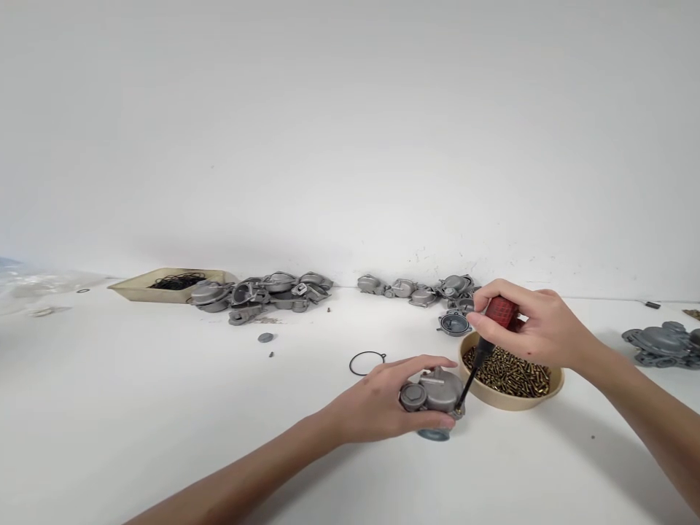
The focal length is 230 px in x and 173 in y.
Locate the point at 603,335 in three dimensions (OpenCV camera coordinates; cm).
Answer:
(51.1, 20.2, 35.0)

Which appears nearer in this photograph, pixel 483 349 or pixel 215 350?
pixel 483 349

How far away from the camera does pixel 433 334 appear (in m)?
0.428

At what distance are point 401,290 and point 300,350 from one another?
25.1cm

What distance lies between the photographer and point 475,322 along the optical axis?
7.20 inches

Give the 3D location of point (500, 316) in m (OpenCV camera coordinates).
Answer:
(0.129, 0.063, 0.175)

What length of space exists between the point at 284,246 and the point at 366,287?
30.7 cm

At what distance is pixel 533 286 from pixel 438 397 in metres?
0.455

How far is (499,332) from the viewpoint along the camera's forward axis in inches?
6.45

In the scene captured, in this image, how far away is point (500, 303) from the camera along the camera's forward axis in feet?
0.573

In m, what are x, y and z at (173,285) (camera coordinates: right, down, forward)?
(-0.410, 0.074, 0.726)

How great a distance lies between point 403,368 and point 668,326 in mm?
461

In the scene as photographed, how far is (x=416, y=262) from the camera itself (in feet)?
1.773

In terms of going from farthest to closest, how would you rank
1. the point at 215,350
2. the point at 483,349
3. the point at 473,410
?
the point at 215,350 → the point at 473,410 → the point at 483,349

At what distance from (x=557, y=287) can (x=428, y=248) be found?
0.366 meters

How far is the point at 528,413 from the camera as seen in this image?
257 mm

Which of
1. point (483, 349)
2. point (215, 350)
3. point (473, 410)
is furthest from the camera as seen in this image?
point (215, 350)

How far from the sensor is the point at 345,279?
0.643 metres

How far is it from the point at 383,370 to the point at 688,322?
704 millimetres

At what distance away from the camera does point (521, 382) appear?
281mm

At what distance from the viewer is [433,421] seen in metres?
0.225

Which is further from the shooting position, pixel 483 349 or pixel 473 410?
pixel 473 410
